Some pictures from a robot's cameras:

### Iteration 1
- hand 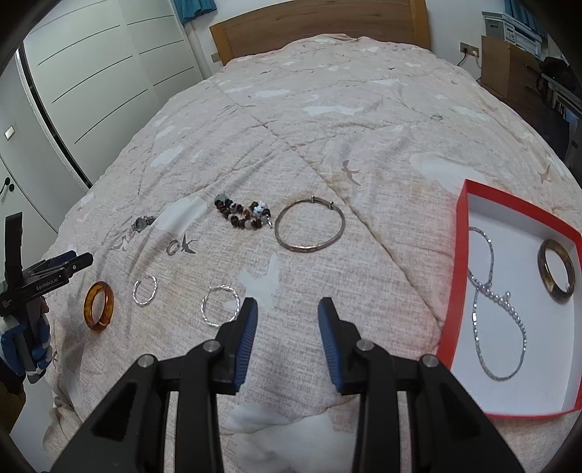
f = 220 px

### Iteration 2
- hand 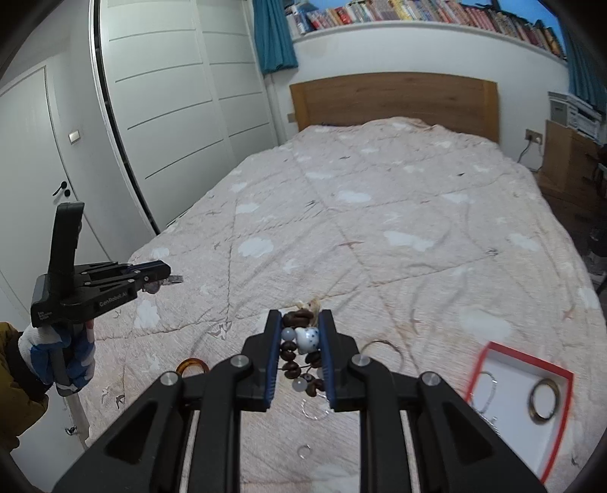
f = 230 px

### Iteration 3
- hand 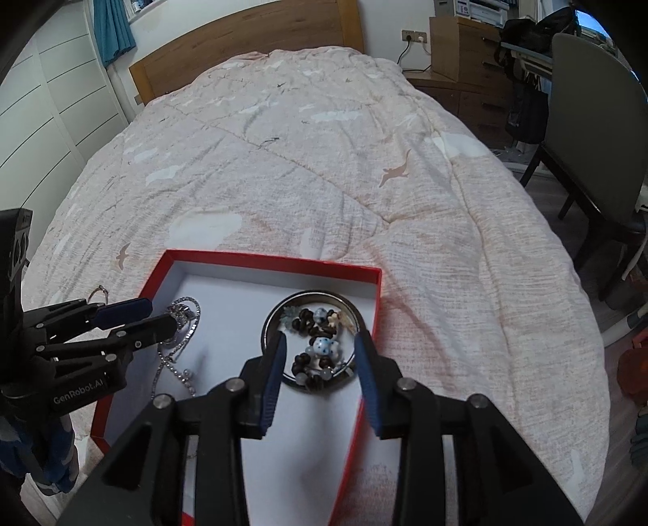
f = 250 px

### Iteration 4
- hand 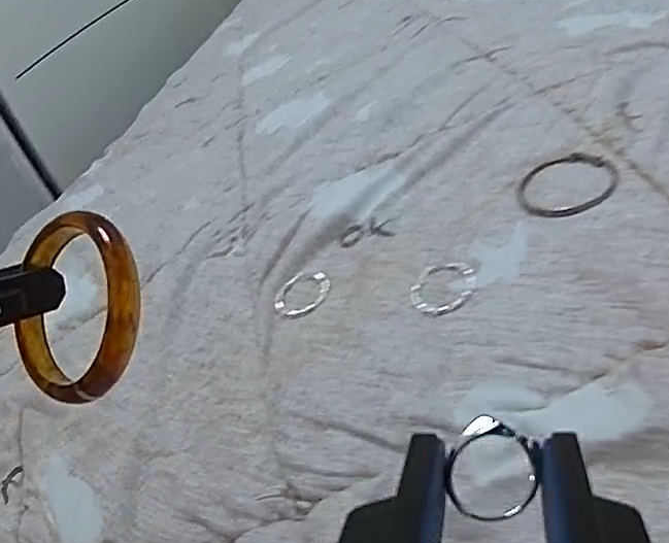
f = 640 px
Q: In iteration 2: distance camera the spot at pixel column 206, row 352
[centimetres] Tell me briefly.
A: Approximately 37.1cm.
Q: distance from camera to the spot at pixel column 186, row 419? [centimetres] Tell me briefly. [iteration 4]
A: Around 42.3cm.
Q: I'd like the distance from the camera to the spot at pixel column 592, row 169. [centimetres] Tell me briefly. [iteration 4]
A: Approximately 40.8cm.
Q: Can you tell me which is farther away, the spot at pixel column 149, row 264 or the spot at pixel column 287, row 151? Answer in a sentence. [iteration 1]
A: That would be the spot at pixel column 287, row 151.
